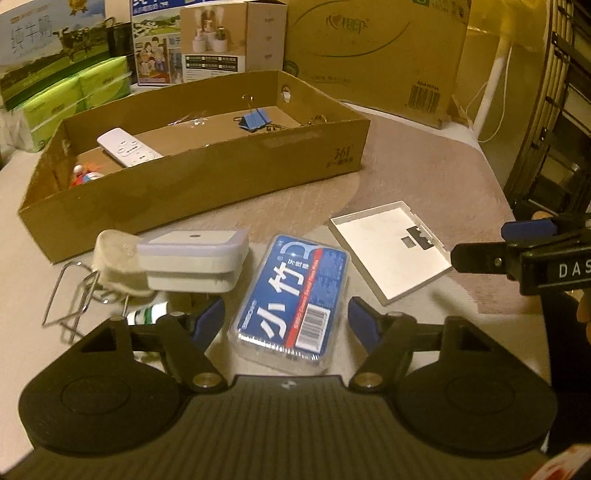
Question: What is the depth value of the spot at pixel (332, 249)? (in millimetres) Roughly is fine. Return JSON.
Answer: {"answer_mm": 178}

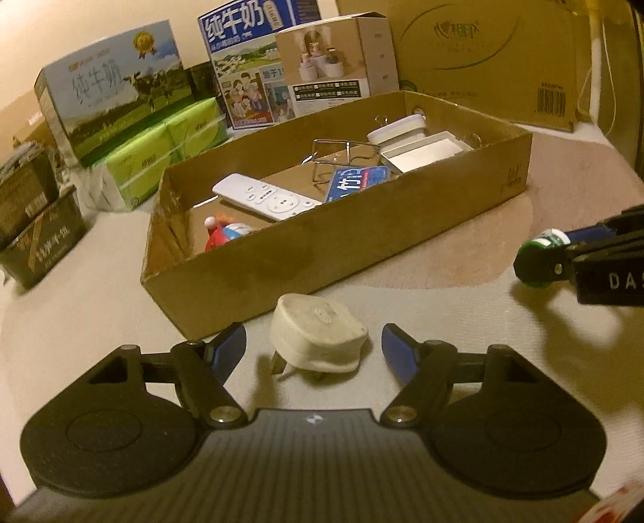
Question: What is the depth value of the spot at pixel (111, 457)? (in millimetres) Roughly is fine. Return JSON.
Answer: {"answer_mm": 38}

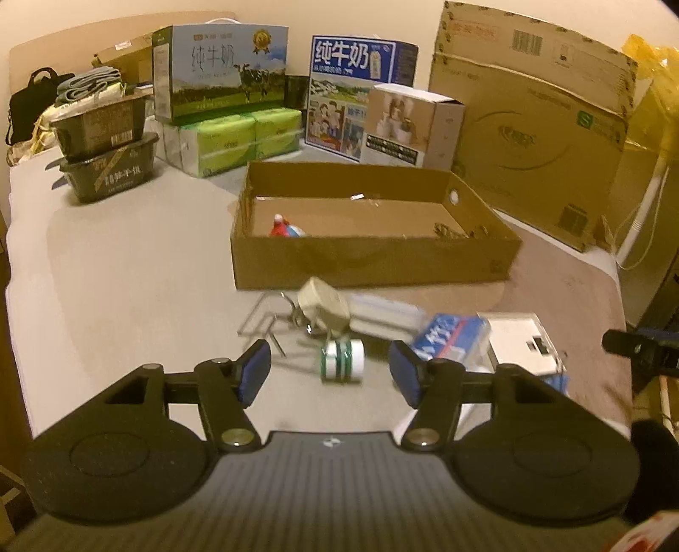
Question: What is the depth value of the spot at pixel (380, 402)? (in millimetres) Roughly is fine. Return JSON.
Answer: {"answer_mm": 232}

